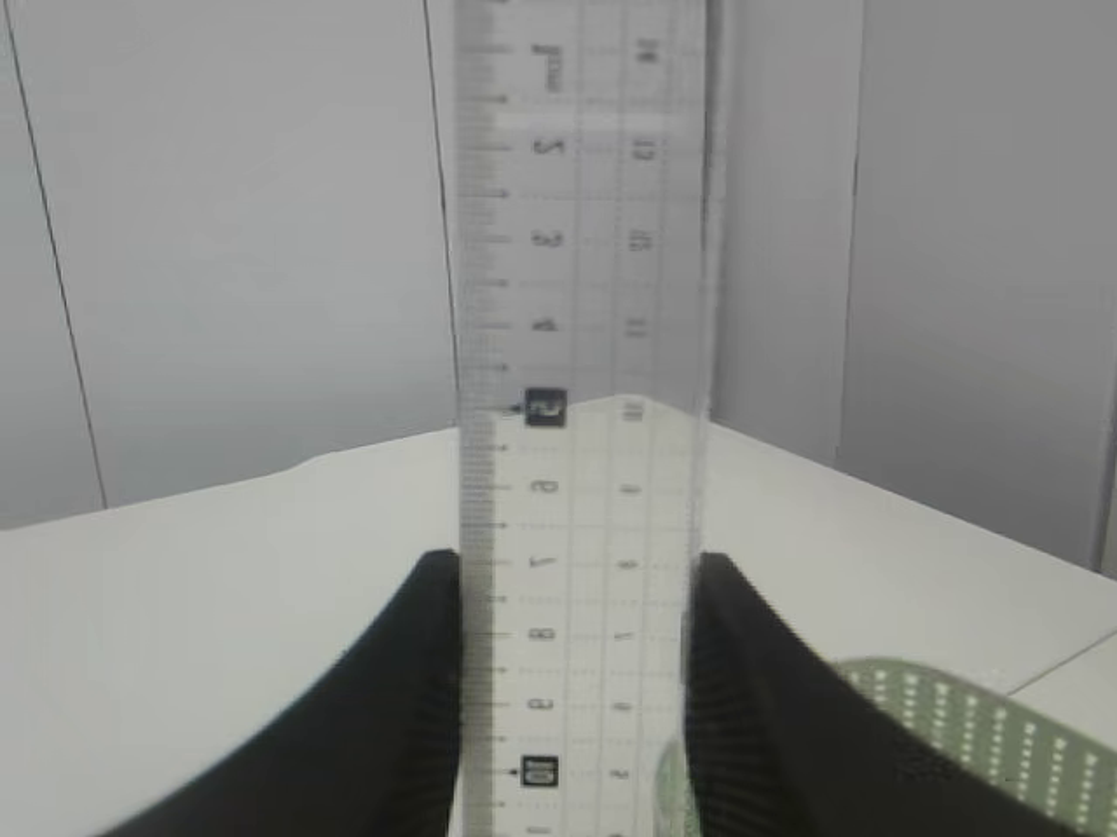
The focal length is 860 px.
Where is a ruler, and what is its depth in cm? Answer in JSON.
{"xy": [587, 152], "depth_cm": 10.1}
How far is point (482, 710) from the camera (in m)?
0.116
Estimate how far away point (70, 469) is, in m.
0.866
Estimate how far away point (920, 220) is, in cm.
93.3
